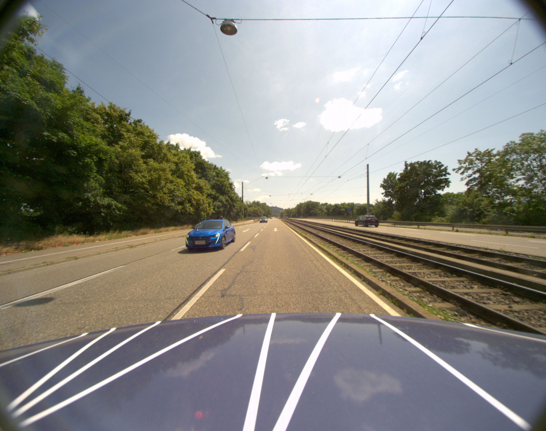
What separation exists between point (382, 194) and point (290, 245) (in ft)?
123

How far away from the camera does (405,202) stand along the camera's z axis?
3148 cm

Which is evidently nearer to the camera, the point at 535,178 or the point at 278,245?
the point at 278,245

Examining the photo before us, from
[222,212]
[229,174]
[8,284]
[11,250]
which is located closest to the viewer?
[8,284]

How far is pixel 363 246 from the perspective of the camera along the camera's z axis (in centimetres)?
974

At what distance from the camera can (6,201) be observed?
8946 mm

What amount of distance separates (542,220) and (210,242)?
26.6m

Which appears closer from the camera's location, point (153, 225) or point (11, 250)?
point (11, 250)

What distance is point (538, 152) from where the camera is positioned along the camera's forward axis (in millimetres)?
16959

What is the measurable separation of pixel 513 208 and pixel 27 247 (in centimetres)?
4019

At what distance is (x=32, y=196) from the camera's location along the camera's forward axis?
11136mm

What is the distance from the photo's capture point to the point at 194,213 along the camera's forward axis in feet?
83.5

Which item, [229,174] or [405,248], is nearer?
[405,248]

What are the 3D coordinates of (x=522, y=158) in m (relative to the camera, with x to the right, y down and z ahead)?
(24.80, -5.87, 19.12)

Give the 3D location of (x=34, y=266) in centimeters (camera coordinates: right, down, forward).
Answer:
(-872, 180, 698)

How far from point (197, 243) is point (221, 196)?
95.0 feet

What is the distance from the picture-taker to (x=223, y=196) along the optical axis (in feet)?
123

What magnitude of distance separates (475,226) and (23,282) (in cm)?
2805

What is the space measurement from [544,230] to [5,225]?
1263 inches

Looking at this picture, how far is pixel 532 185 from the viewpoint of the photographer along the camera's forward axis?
17513 mm

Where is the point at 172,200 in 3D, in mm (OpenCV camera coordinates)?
(-11128, -1927, 20982)

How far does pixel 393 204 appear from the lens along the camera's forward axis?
129ft

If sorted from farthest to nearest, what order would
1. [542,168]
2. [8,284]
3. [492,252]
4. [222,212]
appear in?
1. [222,212]
2. [542,168]
3. [492,252]
4. [8,284]
